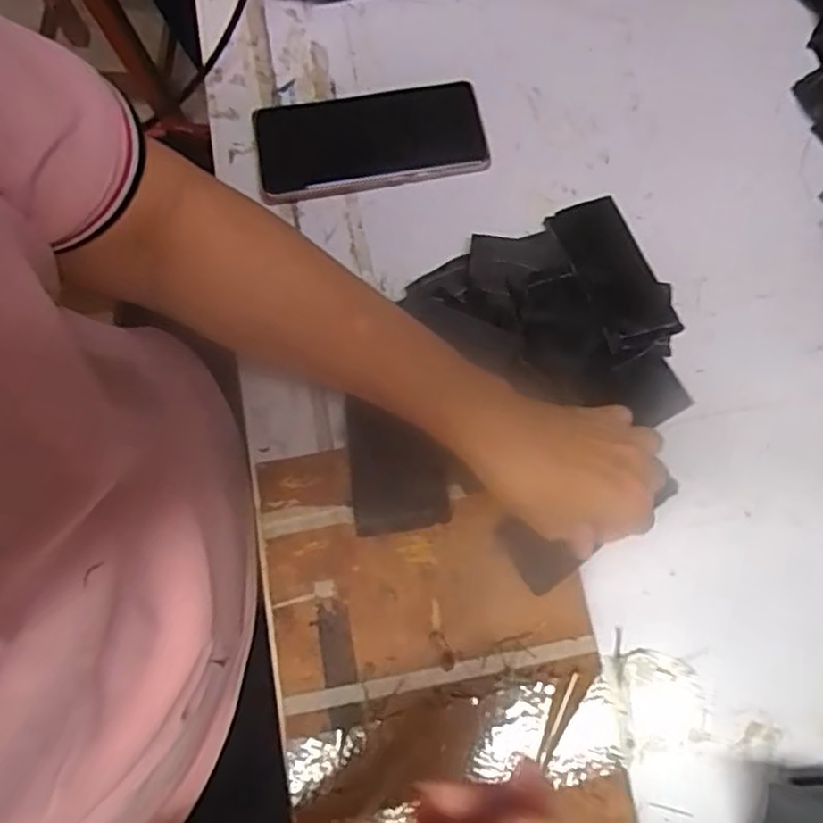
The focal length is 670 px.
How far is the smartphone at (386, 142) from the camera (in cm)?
47.5
